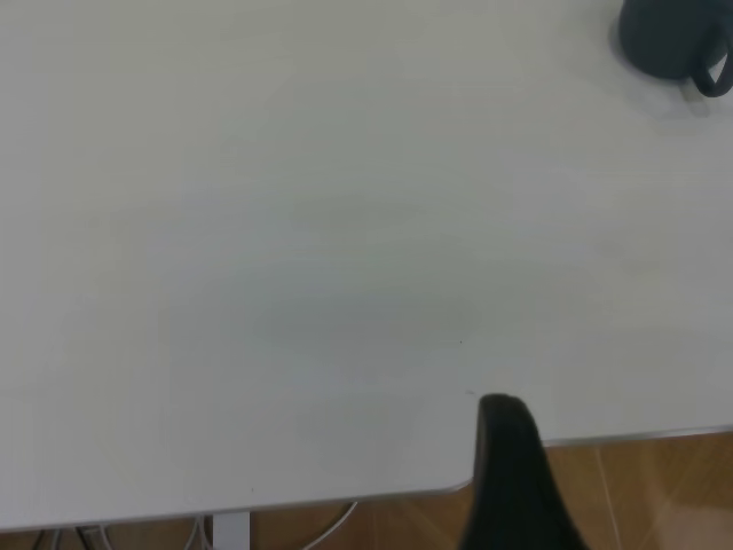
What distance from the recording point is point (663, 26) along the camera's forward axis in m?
0.512

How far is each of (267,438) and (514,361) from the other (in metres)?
0.164

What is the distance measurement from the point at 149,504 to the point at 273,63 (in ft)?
1.122

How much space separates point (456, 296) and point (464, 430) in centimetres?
36.6

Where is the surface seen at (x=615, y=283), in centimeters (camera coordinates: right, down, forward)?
(16.3, 0.0, 47.7)

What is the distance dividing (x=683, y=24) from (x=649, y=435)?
28.9 centimetres

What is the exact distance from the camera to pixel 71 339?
45.8 centimetres

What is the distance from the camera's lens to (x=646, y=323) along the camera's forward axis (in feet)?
1.523

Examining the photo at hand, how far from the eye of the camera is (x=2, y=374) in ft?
1.468

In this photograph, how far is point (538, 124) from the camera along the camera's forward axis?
53.6 centimetres

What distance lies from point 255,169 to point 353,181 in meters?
0.072

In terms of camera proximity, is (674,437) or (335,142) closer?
(674,437)

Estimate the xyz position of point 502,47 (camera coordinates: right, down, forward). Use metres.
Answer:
(0.103, -0.190, 0.569)

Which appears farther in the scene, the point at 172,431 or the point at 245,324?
the point at 245,324

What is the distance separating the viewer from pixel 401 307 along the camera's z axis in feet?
1.538

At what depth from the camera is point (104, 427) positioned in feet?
1.421

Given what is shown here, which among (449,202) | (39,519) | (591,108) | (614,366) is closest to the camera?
(39,519)

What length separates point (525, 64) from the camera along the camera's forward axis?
1.840 feet

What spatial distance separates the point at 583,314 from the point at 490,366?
7.3cm

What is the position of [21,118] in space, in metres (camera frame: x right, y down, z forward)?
(-0.267, -0.125, 0.535)

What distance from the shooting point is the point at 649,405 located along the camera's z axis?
1.446 ft

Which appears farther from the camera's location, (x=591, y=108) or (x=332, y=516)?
(x=332, y=516)

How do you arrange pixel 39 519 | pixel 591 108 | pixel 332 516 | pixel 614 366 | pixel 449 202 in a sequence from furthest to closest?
1. pixel 332 516
2. pixel 591 108
3. pixel 449 202
4. pixel 614 366
5. pixel 39 519
